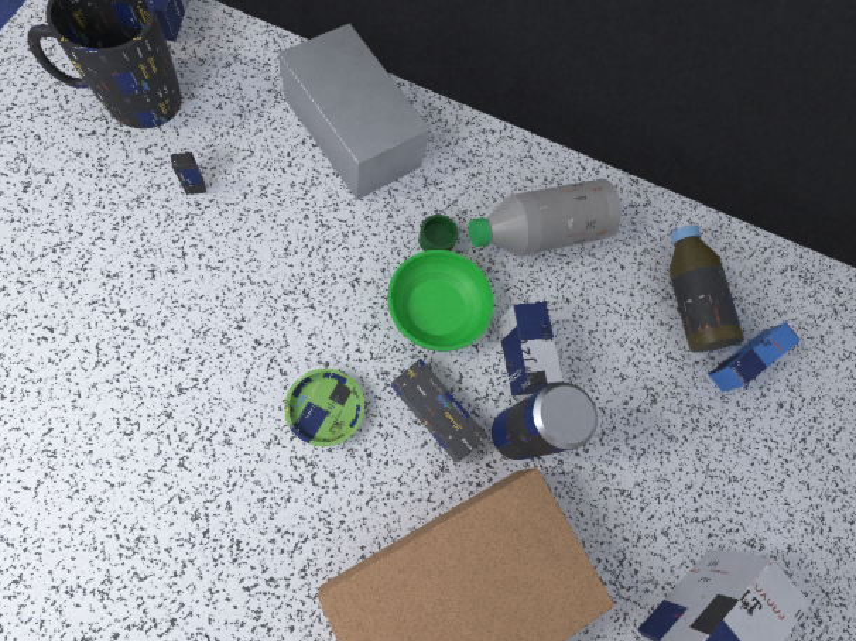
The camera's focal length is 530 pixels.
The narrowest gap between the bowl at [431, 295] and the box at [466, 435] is 11 millimeters.
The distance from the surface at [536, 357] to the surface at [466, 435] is 99 millimeters.
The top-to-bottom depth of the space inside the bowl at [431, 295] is 25 millimeters.
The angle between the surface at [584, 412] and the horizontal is 0 deg.
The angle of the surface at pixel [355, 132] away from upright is 90 deg.
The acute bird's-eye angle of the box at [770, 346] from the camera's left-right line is 34 deg.
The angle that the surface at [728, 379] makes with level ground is 89 deg.
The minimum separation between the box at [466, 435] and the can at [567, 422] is 9 millimeters.
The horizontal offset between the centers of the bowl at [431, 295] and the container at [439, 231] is 81 millimeters.
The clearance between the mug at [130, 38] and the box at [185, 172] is 73 millimeters.
